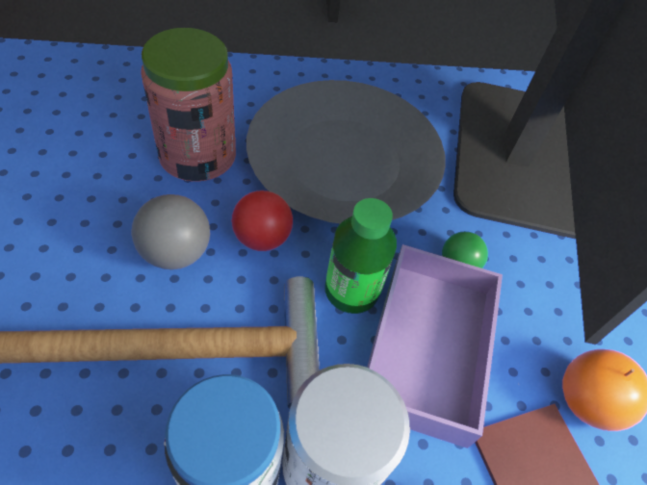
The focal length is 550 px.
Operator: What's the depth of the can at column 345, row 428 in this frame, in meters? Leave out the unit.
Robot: 0.328
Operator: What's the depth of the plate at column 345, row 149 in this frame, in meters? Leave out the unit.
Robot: 0.610
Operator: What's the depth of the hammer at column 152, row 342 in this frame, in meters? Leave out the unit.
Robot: 0.437
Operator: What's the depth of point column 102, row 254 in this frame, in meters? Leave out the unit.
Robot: 0.508
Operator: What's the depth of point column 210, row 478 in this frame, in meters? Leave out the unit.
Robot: 0.299
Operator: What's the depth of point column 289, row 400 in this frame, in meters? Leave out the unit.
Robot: 0.426
